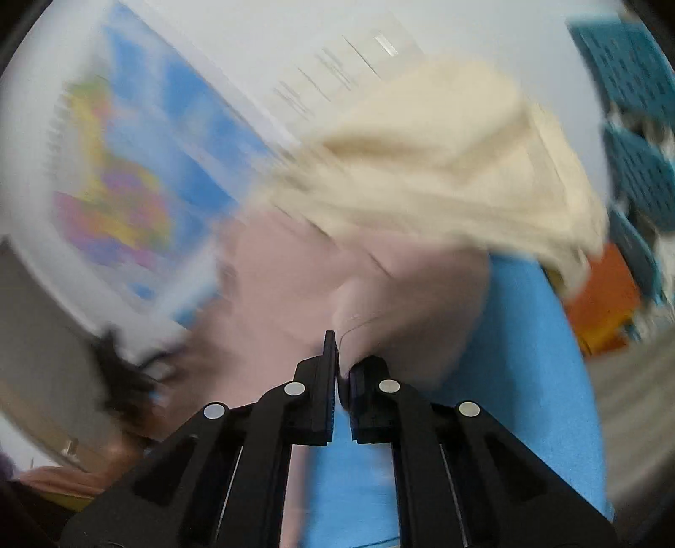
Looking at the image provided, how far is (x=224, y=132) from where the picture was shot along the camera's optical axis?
375mm

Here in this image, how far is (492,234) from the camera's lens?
18.6cm

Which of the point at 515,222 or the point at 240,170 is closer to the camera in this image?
the point at 515,222

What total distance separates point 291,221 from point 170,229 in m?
0.420

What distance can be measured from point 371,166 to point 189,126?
0.363 metres

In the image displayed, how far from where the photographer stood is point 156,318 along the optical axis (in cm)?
86.5

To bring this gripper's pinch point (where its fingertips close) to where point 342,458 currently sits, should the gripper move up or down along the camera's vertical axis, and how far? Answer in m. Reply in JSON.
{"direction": "down", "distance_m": 0.134}

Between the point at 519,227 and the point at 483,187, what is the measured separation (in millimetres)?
46

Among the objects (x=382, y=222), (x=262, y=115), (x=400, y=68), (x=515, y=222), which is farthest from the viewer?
(x=262, y=115)

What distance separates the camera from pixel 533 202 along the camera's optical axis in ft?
0.560

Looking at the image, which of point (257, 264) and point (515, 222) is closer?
point (515, 222)

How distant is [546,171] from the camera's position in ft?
0.538

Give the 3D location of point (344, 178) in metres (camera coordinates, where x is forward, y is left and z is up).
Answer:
(0.255, -0.008, 0.095)

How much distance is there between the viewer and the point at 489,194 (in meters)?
0.181

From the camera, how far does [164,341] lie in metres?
1.018

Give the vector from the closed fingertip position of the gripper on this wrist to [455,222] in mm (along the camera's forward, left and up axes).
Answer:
(66, -96, 77)

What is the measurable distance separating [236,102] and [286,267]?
291mm

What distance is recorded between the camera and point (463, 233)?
19.5cm

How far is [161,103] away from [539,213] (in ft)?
1.890

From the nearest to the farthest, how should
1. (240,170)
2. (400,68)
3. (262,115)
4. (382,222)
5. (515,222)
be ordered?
(515,222)
(382,222)
(400,68)
(262,115)
(240,170)

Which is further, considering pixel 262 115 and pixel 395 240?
pixel 262 115

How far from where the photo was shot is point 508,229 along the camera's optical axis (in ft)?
0.589

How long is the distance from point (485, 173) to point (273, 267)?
0.268 meters

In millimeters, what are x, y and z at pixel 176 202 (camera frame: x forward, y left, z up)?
(480, 353, 152)

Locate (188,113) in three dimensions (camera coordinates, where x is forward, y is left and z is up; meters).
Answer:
(0.342, 0.261, 0.280)

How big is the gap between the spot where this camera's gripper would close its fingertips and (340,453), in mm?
148

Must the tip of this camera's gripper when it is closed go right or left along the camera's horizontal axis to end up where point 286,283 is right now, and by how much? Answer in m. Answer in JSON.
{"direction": "left", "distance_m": 0.064}
